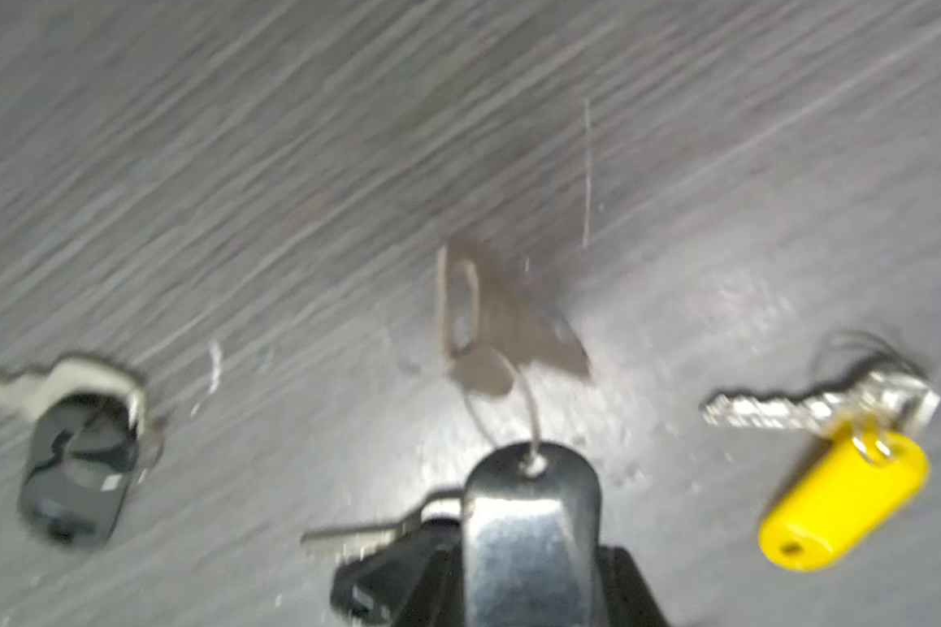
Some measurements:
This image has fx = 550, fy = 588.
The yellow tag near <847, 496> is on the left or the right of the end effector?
right
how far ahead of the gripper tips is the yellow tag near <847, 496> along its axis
35 millimeters
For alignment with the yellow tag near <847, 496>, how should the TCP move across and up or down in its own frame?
74 millimeters right; 22 millimeters down
